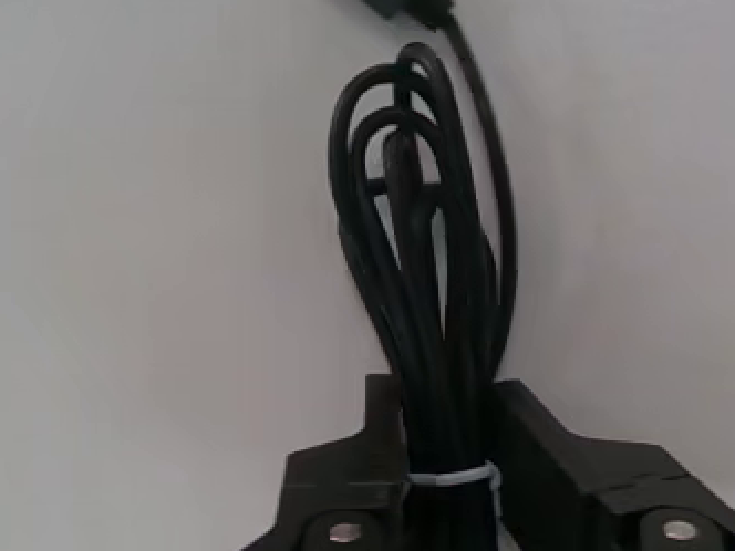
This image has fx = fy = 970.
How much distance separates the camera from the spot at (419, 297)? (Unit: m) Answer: Maybe 0.159m.
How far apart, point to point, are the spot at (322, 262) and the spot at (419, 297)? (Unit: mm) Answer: About 20mm apart.
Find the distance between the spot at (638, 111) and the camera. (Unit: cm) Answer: That's 15.9cm.
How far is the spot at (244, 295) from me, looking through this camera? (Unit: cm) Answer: 17.0cm from the camera.
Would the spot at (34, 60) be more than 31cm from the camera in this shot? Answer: No.
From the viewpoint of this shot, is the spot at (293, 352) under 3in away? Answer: No.
